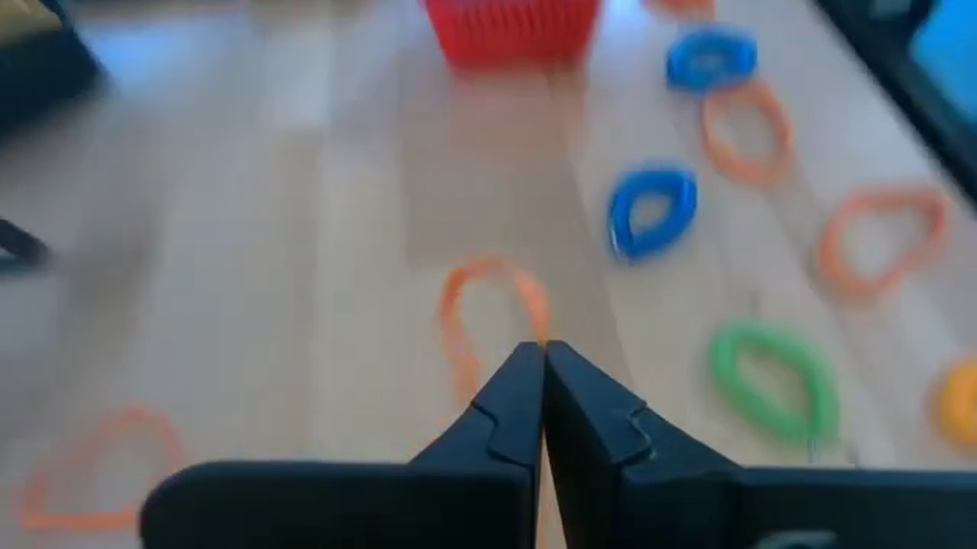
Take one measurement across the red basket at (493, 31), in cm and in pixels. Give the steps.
True size ≈ 9.1 cm
Edge pixels: (437, 34), (590, 34)
Size in the image = 590 - 437 = 153 px
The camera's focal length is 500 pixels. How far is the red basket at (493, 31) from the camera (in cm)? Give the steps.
Depth = focal length × true size / size in the image = 500 × 9.1 / 153 = 29.7 cm
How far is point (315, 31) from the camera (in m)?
0.359
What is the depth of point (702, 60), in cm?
30.7
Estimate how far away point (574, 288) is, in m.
0.237
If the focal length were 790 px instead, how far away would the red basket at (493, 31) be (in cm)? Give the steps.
Depth = focal length × true size / size in the image = 790 × 9.1 / 153 = 47.0 cm
